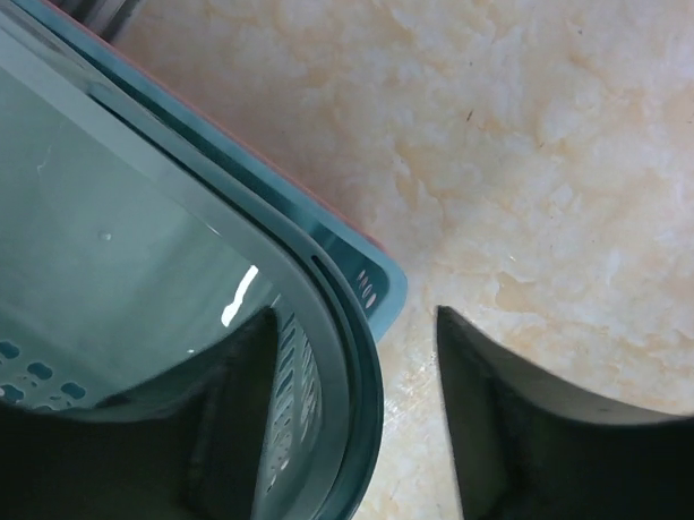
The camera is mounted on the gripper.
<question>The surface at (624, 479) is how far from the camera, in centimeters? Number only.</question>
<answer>4.8</answer>
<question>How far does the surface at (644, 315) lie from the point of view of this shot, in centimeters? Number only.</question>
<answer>33.5</answer>
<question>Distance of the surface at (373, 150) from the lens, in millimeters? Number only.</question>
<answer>309</answer>
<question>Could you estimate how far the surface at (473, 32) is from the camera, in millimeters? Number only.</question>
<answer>294</answer>
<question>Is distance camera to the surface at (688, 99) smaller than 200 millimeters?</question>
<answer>no</answer>
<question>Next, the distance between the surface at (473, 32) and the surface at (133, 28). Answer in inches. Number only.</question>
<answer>8.9</answer>
